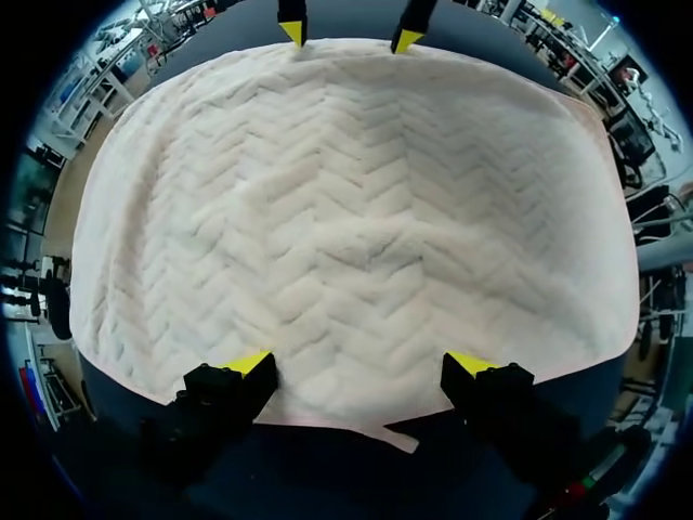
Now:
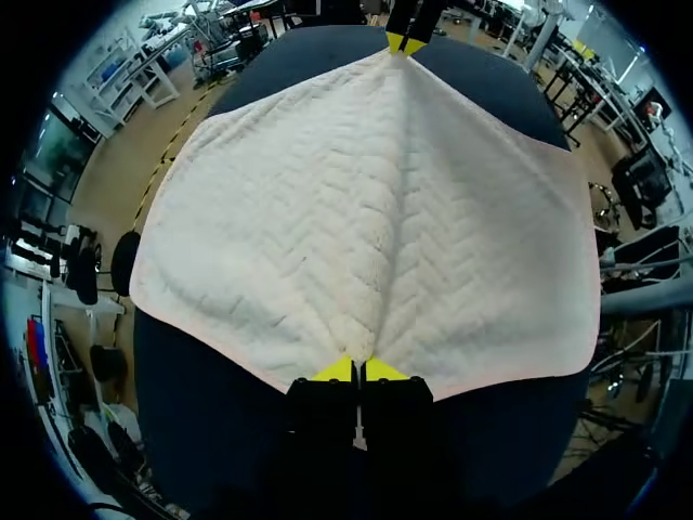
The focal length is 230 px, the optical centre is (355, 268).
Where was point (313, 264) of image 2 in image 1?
[252, 257]
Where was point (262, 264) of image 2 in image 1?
[179, 270]
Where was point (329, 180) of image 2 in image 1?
[274, 119]
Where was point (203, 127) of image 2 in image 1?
[130, 109]
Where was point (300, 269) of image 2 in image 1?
[232, 269]
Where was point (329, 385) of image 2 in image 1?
on the gripper
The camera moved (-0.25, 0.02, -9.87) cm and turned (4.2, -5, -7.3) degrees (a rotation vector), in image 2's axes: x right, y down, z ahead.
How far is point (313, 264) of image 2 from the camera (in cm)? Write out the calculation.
Same point in image 1: (252, 257)
Lens distortion: too large to triangulate
Depth ≈ 21.0 cm
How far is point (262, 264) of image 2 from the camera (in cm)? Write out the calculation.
Same point in image 1: (179, 270)
Lens distortion: too large to triangulate
Depth ≈ 21.5 cm
